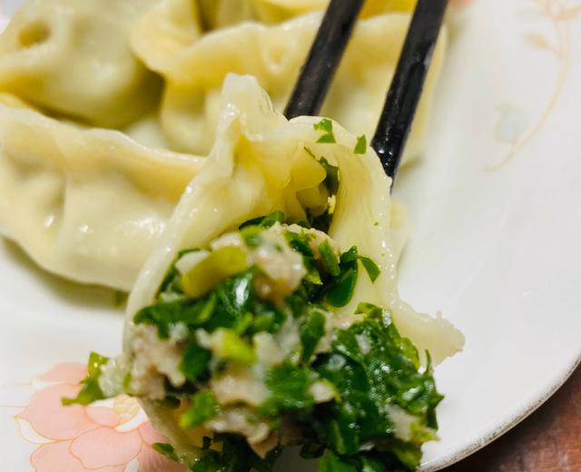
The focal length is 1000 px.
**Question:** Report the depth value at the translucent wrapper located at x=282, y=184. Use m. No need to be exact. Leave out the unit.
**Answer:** 0.14

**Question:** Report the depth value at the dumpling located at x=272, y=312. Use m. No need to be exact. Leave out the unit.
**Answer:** 0.12

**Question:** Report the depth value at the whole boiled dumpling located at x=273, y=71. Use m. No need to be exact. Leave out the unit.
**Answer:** 0.20

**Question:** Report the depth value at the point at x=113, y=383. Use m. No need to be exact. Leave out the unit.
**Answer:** 0.12

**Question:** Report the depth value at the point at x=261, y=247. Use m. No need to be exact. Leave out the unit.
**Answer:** 0.12

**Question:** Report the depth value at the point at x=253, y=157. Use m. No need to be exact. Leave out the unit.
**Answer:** 0.13

